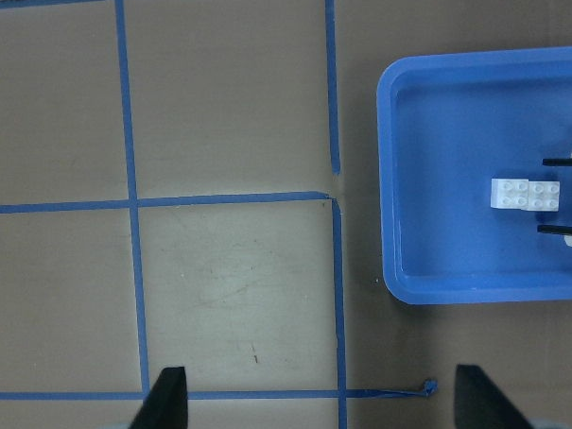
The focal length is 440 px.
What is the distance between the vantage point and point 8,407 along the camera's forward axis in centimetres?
56.2

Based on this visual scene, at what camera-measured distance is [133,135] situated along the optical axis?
51.8cm

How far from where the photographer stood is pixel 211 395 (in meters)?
0.541

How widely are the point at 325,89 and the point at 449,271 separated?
0.831ft

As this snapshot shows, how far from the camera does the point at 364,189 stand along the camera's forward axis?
0.503 metres

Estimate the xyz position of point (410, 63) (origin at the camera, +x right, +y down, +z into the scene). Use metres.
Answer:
(0.130, -0.157, 0.453)

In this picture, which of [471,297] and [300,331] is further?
[300,331]

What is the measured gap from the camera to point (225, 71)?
50.2 cm

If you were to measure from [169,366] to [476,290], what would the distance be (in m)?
0.371

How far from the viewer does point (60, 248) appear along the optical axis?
0.537 meters

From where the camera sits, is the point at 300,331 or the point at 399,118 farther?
the point at 300,331

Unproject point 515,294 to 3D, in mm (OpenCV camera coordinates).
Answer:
(248, 86, 470)

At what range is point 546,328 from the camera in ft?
1.649

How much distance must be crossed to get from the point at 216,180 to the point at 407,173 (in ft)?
0.725

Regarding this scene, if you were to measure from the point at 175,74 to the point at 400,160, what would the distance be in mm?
278

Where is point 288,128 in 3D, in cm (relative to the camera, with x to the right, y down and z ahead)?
(0.3, -10.0, 50.3)

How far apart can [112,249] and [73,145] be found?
0.438 feet

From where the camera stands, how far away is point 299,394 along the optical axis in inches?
20.95

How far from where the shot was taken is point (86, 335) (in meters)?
0.545
